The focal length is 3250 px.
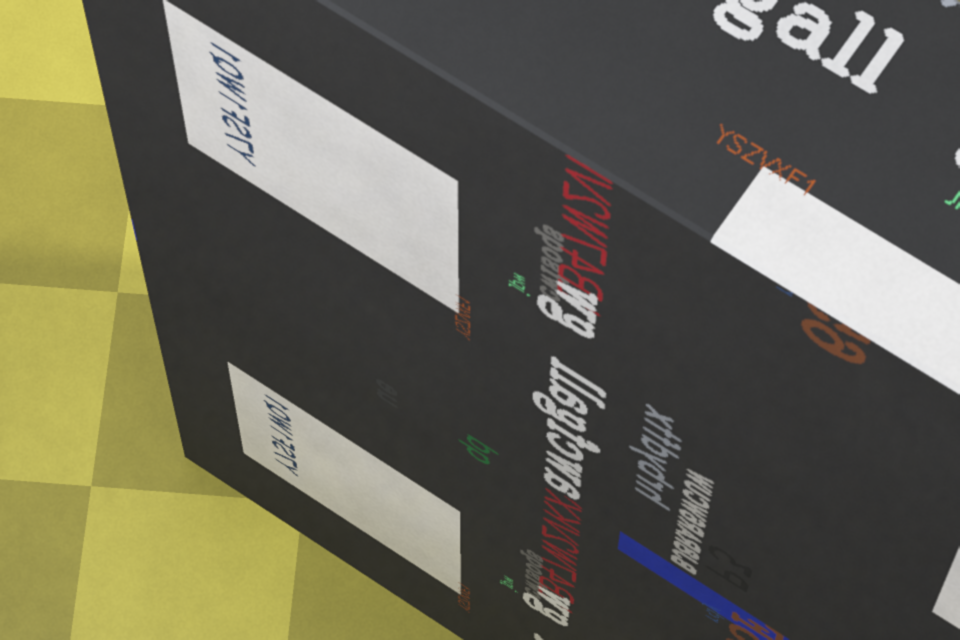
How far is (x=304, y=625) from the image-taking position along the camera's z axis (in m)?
0.749

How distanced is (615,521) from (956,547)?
0.344 feet

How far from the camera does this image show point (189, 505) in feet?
2.495

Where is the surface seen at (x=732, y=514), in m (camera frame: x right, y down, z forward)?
(0.045, 0.034, 0.572)

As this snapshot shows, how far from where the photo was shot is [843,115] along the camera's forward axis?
491mm

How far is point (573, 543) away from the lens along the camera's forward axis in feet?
2.100

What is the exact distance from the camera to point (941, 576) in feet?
1.760

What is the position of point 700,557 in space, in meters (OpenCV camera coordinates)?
(0.041, 0.044, 0.601)

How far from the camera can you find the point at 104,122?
0.800m

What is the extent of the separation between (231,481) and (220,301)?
0.374 ft

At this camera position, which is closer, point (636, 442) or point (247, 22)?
point (247, 22)

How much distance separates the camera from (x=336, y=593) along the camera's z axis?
752mm

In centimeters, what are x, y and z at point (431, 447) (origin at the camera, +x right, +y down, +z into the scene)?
(-1.0, 2.5, 64.5)

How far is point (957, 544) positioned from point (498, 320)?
0.304 ft

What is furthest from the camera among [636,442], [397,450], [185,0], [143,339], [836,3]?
[143,339]

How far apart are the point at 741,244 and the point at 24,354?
0.328 meters

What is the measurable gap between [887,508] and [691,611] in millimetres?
109

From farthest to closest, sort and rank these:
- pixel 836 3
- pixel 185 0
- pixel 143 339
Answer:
pixel 143 339 → pixel 185 0 → pixel 836 3

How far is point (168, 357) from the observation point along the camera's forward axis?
0.705 meters

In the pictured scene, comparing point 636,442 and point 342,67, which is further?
point 636,442

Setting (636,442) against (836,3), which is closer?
(836,3)

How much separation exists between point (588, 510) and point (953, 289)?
0.152 m

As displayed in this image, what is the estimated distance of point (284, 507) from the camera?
747mm
